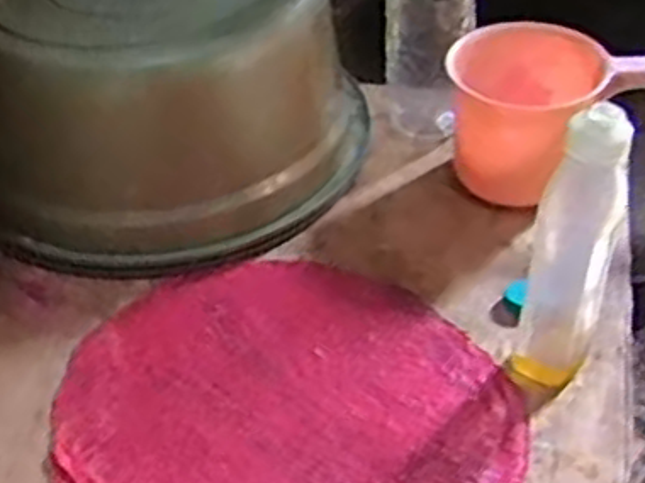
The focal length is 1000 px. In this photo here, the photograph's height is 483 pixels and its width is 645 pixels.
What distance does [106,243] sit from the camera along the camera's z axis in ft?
2.861

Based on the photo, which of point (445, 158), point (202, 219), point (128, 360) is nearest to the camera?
point (128, 360)

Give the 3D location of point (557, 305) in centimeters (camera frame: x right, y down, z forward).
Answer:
(17.8, 4.9, 75.9)

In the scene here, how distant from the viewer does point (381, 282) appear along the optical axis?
2.786ft

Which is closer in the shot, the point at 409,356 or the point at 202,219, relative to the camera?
the point at 409,356

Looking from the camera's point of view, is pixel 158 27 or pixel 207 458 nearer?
pixel 207 458

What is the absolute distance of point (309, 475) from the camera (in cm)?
70.5

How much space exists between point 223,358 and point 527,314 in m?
0.241

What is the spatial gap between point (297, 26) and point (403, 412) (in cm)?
36.4

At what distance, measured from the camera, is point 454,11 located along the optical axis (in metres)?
0.935

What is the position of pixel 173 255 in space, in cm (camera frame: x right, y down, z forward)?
(-13.1, 1.2, 87.1)

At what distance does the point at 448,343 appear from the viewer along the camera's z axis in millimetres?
789

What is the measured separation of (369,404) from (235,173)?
256 millimetres

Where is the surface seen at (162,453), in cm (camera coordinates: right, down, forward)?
(-11.8, 15.5, 72.1)

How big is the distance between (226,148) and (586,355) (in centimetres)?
35.0

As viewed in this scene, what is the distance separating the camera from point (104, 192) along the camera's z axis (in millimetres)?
862

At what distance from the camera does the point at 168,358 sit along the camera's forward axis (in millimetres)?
791

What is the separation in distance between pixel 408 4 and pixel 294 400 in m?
0.396

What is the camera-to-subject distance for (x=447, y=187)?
0.952 metres

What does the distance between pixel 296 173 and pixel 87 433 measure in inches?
12.57

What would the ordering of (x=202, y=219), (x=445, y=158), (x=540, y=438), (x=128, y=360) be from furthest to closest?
1. (x=445, y=158)
2. (x=202, y=219)
3. (x=128, y=360)
4. (x=540, y=438)

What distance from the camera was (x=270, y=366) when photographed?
781mm

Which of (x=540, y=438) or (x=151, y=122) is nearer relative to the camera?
(x=540, y=438)
